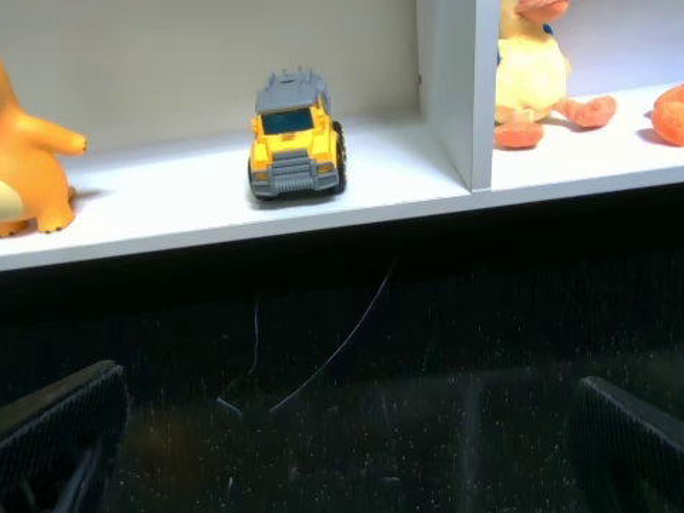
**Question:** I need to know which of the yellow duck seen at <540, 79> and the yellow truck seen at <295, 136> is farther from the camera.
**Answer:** the yellow duck

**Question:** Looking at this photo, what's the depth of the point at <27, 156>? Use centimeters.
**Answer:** 30.3 centimeters

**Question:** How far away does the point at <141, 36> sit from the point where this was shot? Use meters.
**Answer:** 0.408 meters

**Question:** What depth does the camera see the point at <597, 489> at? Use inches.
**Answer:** 3.5 inches

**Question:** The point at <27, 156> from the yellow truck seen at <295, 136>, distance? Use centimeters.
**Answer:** 18.5 centimeters

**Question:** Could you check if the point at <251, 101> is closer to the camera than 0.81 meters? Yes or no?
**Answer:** yes

